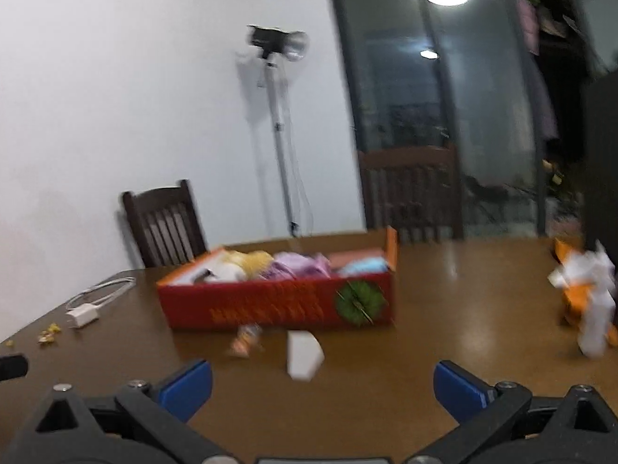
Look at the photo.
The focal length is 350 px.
how wide the small white block near [303, 348] is? 3.6 centimeters
What is the distance between the camera and the small white block near [303, 348]? 33.5 centimeters
Let me know the depth of the spray bottle near [599, 312]. 25.5 centimeters
